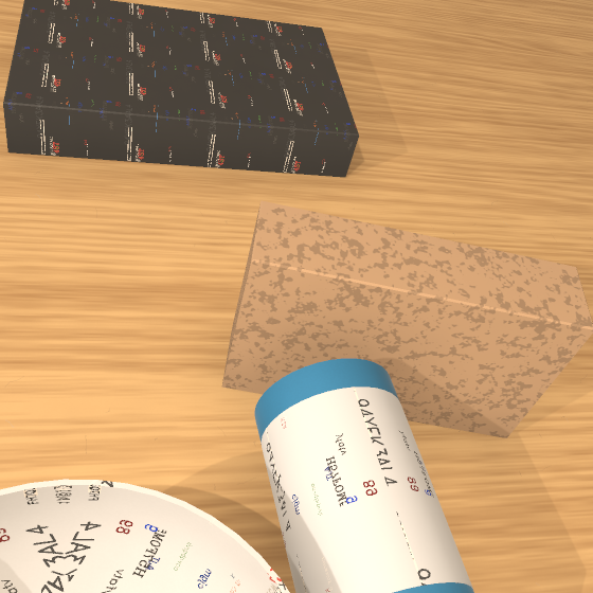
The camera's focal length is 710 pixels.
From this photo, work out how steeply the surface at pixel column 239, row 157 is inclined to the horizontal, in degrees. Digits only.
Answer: 90
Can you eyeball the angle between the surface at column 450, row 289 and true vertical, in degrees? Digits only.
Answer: 90
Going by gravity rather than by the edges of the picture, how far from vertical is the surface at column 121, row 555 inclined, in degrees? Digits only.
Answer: 29
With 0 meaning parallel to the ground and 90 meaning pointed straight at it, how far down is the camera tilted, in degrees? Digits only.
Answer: 46
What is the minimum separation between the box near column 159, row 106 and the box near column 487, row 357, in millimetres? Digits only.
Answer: 139
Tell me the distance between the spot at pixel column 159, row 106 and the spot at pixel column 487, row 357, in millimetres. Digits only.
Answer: 260
